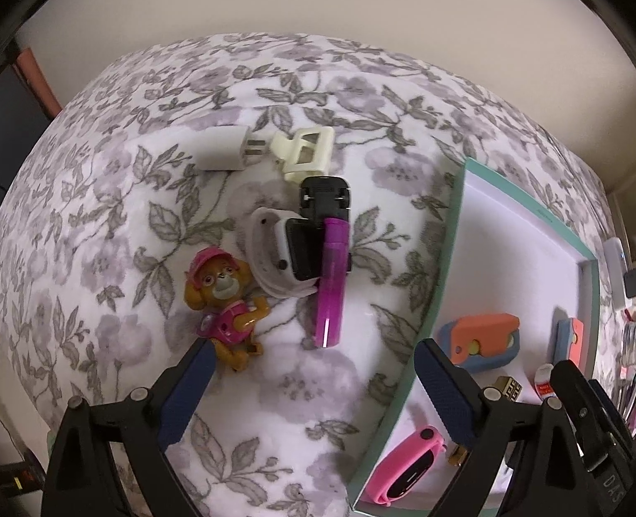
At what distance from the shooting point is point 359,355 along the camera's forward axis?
0.162 m

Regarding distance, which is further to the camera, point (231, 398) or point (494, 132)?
point (494, 132)

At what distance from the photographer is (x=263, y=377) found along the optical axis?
0.154 m

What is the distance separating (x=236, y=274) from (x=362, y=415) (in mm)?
127

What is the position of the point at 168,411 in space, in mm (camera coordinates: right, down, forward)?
(-48, 49, 61)

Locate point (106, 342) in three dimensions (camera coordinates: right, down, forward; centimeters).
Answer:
(-18.0, 6.9, 15.2)

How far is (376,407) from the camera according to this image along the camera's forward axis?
150 mm

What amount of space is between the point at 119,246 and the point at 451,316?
0.941ft

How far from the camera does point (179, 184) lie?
0.205 meters

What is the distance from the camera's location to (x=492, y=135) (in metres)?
0.248

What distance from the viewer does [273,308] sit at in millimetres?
171

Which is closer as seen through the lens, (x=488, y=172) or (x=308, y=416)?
(x=308, y=416)

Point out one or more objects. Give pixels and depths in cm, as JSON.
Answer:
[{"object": "purple tube", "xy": [331, 282], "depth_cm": 15.3}]

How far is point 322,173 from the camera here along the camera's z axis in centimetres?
18.1

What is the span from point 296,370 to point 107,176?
0.949 ft

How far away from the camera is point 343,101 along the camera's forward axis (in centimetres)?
24.3

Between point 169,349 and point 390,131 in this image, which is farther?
point 390,131
